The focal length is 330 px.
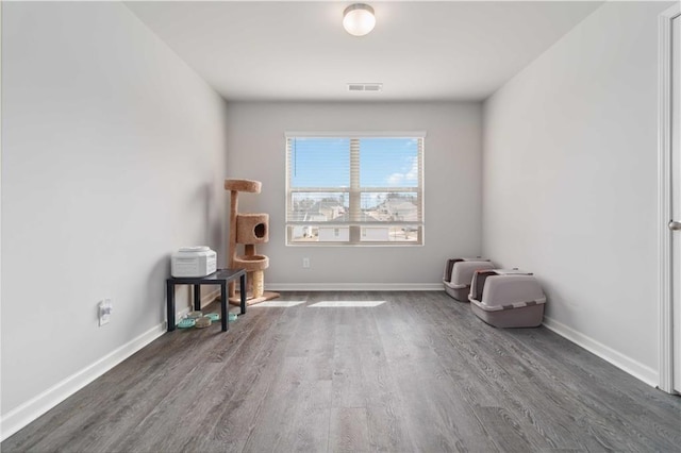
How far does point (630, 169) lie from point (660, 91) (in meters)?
0.45

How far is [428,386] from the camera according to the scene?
1.85 metres

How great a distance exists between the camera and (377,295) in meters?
4.00

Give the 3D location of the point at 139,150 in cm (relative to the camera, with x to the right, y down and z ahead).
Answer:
(-146, -55, 241)

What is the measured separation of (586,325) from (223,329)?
278cm

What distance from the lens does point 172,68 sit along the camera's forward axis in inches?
113

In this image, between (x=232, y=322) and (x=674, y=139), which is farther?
(x=232, y=322)

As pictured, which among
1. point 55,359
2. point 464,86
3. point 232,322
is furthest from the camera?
point 464,86

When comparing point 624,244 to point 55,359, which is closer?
point 55,359

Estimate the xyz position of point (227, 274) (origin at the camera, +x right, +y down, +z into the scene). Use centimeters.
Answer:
(-102, 43, 297)

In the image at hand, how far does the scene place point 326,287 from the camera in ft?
13.9

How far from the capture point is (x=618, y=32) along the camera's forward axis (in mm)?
2133

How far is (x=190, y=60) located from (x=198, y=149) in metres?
0.82

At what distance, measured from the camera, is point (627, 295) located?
2072mm

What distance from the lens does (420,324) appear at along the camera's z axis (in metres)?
2.92

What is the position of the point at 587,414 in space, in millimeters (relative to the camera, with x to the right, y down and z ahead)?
(1184, 898, 1587)

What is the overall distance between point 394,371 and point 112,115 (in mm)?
2411

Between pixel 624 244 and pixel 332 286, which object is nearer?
pixel 624 244

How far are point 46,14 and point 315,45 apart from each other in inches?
68.7

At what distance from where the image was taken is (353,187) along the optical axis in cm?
432

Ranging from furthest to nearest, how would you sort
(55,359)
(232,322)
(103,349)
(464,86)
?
(464,86) > (232,322) > (103,349) > (55,359)

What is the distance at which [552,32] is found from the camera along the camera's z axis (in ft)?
8.48

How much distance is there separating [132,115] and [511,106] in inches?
137
